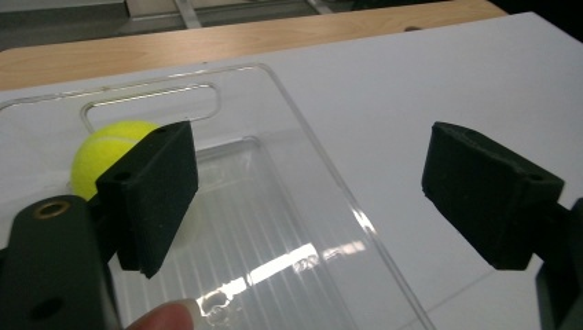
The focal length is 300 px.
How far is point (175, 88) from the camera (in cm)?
19.1
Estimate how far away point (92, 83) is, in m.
0.284
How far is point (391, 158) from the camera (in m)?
0.274
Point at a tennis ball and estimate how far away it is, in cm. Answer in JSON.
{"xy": [110, 142], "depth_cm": 15.8}
